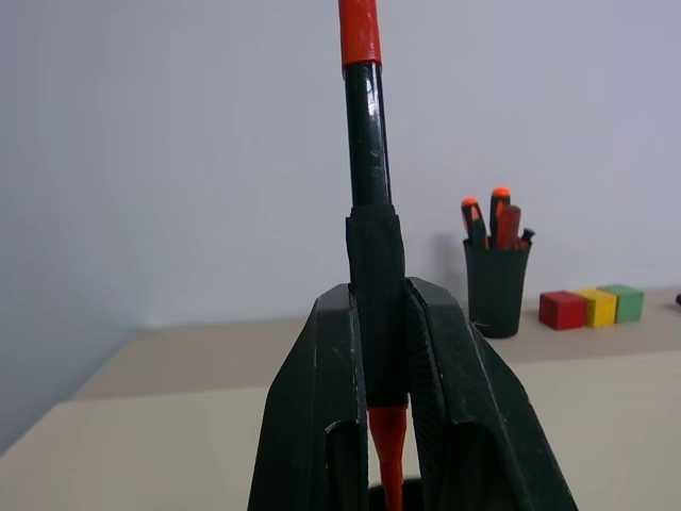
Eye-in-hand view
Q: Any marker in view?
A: yes
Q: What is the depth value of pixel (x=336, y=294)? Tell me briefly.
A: Approximately 3.6in.
